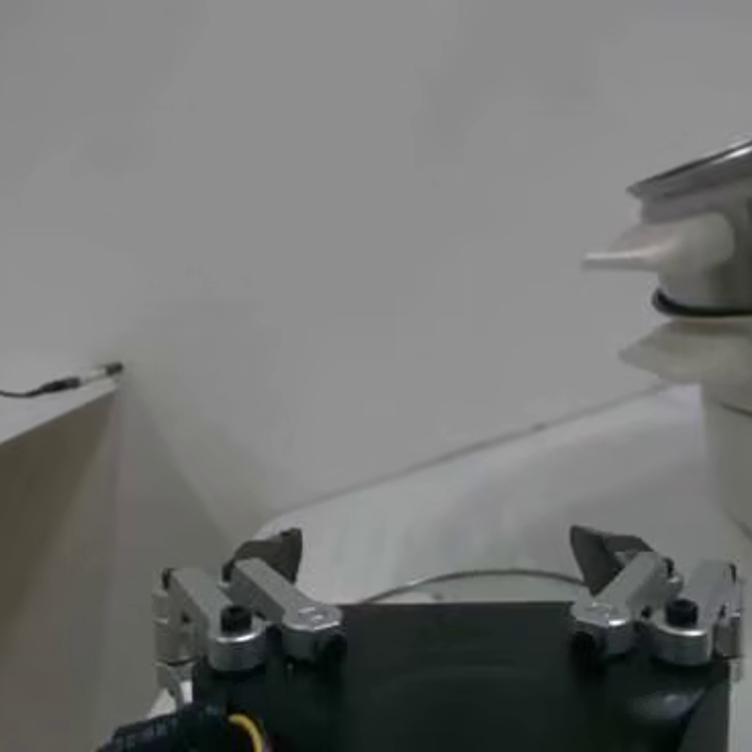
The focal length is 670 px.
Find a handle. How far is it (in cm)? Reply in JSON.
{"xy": [685, 246], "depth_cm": 31.7}
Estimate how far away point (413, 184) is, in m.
0.69
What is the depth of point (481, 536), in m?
0.53
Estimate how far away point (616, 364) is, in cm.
71.2
